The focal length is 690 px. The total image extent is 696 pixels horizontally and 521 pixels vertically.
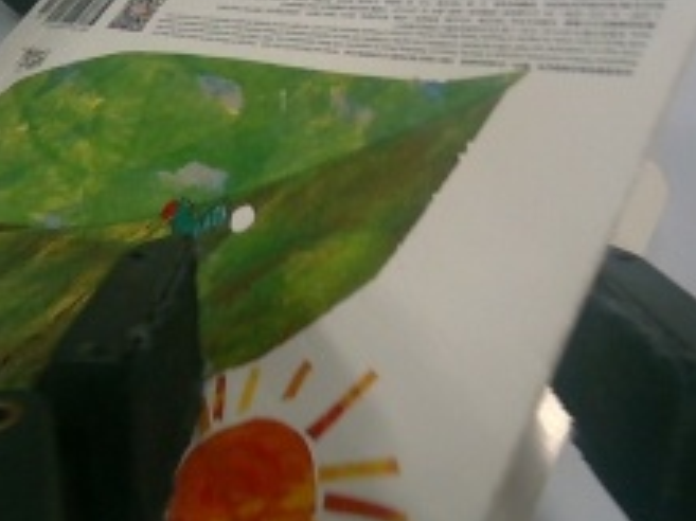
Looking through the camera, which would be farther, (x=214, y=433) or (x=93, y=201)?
(x=93, y=201)

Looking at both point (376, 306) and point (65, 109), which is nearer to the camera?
point (376, 306)

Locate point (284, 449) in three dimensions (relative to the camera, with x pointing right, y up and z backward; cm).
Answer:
(-0.8, -2.4, -8.7)

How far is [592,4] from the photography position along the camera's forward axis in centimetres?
11.4

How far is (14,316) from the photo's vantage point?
0.453 ft

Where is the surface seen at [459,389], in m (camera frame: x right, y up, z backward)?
(0.013, -0.016, -0.085)

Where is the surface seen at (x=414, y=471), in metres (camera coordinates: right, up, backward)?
(0.008, -0.025, -0.082)

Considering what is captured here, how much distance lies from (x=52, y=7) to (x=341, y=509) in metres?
0.178

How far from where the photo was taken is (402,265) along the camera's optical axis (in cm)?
9.6

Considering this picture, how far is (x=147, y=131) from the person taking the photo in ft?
0.525

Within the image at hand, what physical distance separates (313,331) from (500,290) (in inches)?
1.01

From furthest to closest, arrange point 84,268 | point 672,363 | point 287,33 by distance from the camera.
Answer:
point 287,33
point 84,268
point 672,363

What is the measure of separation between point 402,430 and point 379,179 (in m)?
0.042

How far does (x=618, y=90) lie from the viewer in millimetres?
99

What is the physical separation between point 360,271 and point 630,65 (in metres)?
0.052

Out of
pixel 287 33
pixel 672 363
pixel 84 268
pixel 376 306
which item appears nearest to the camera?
pixel 672 363

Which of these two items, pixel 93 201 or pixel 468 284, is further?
pixel 93 201

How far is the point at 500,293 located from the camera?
8.9 centimetres

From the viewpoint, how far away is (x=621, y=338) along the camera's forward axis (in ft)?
0.260

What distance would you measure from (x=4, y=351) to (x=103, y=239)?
0.029 metres

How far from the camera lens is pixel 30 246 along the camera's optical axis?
15.1cm

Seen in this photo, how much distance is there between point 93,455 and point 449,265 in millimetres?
50

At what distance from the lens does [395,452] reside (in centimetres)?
8.3
